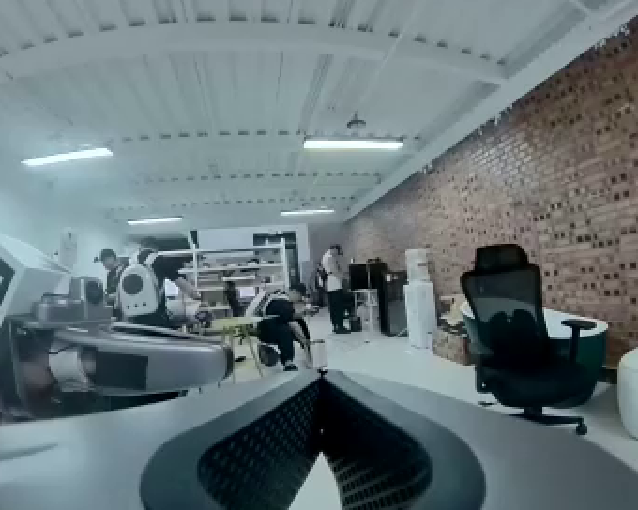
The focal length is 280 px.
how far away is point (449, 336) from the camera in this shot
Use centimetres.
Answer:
284 centimeters
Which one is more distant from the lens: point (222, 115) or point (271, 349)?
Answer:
Point (271, 349)
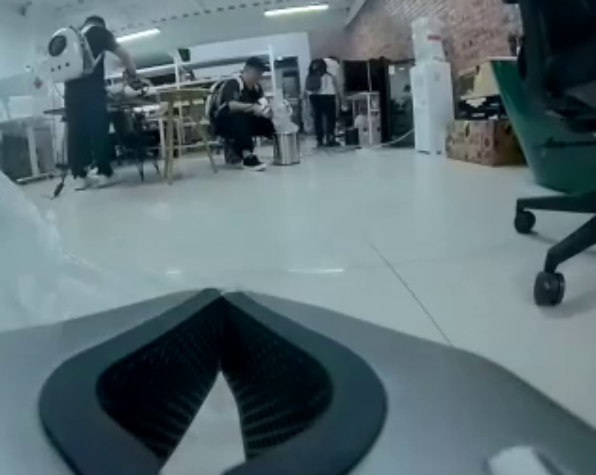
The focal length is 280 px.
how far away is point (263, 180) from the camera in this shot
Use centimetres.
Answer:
194 centimeters
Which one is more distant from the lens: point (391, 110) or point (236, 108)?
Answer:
Point (391, 110)
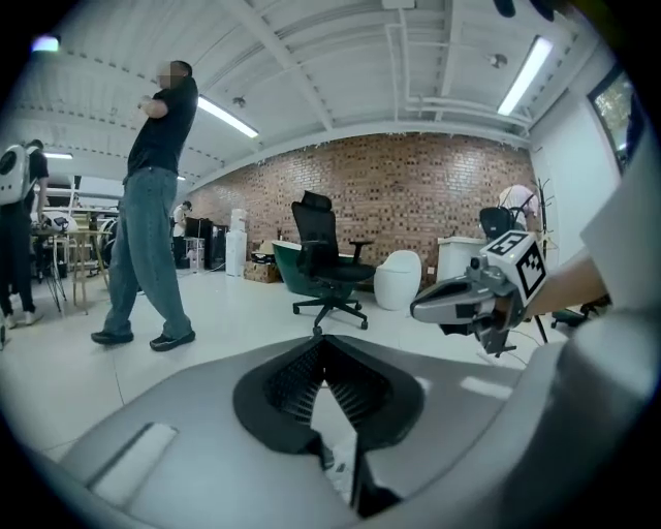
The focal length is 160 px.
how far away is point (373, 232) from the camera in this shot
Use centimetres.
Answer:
212 centimeters
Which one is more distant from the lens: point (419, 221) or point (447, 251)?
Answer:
Point (419, 221)
